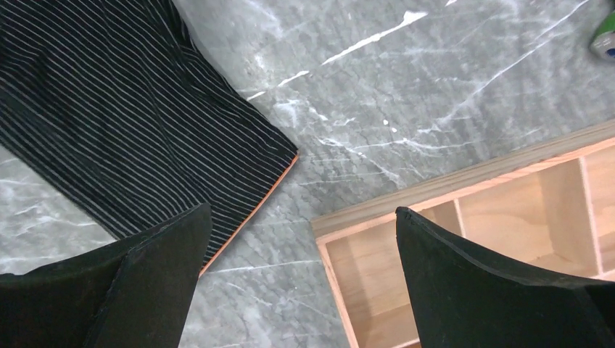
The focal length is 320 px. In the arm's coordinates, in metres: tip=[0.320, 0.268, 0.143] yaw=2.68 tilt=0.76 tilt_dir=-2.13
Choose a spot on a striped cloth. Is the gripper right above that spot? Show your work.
Striped cloth: at (129, 123)
Going straight down, the gripper lands at: (294, 176)
Gap right in the image ≈ -0.134 m
Gap up in the image ≈ 0.046 m
Image right, in the arm's axes = (cos(yaw), sin(yaw)) = (cos(2.68), sin(2.68)) = (-0.895, 0.445)
Image up, in the arm's axes = (-sin(yaw), cos(yaw)) = (-0.445, -0.895)
Move = gap right × image right + gap up × image up = -0.134 × (-0.895, 0.445) + 0.046 × (-0.445, -0.895) = (0.099, -0.101) m
Goal = tip + move = (0.320, 0.268) + (0.099, -0.101) = (0.419, 0.167) m
Length of the move = √(0.099² + (-0.101)²) = 0.141 m
Lined up (within 0.02 m)? 0.141 ≥ 0.02, so no
